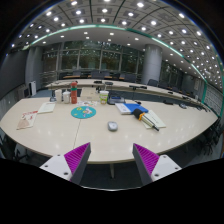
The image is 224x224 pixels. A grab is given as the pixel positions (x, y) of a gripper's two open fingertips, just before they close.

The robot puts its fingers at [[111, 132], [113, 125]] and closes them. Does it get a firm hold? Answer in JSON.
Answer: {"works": false, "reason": "finger_hits_object"}

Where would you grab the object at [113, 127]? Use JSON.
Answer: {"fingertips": [[106, 127], [118, 127]]}

